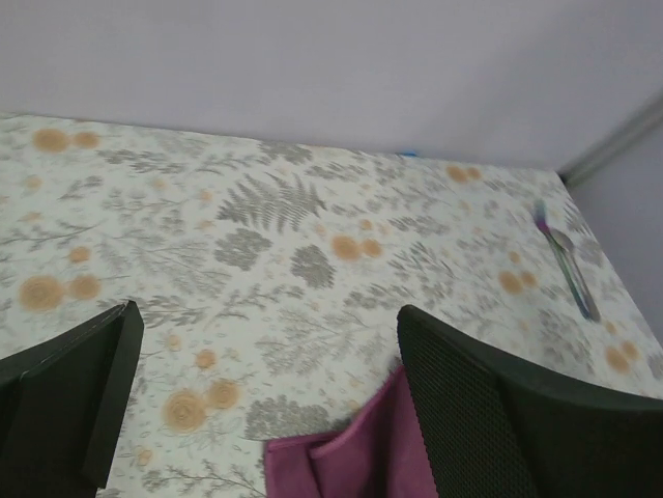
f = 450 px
- From the tips of the fingers, how far forward along the approach axis is the cloth at column 363, row 462? Round it. Spell it out.
- Four centimetres
- Is the target, the cloth at column 363, row 462, left or right of where the fingers are?
- Right
